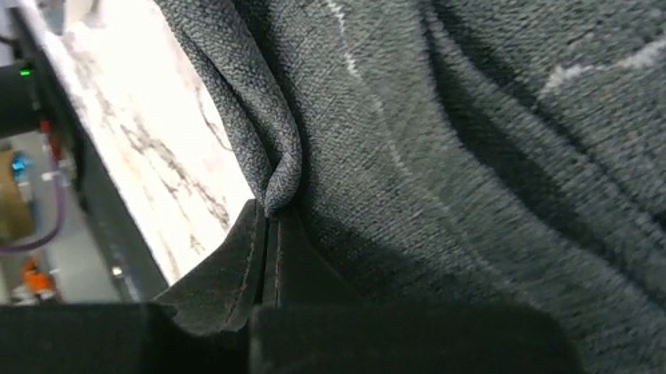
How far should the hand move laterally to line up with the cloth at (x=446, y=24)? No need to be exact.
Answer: right by 3 cm
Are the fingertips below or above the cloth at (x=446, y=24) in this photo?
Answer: below
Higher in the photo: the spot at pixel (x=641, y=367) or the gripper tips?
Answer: the gripper tips
